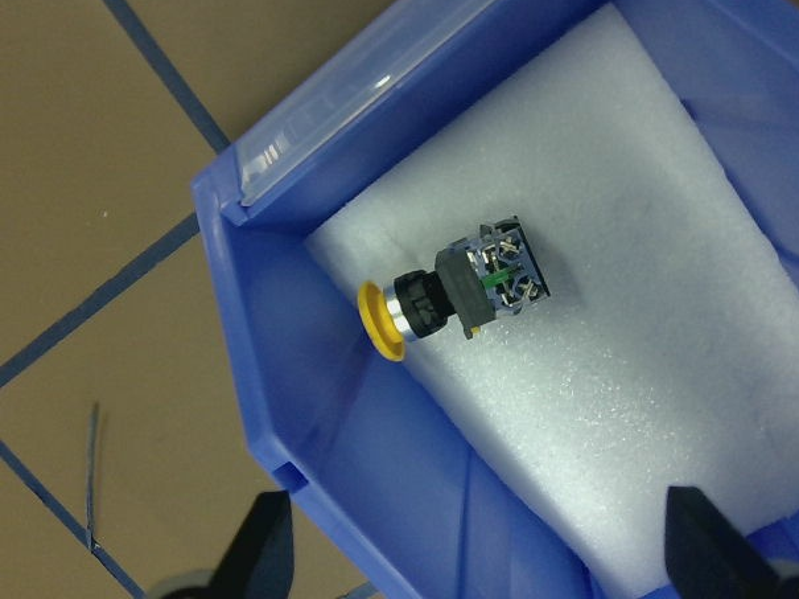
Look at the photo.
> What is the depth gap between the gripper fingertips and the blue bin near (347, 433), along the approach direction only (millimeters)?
58 mm
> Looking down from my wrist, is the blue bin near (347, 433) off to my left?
yes
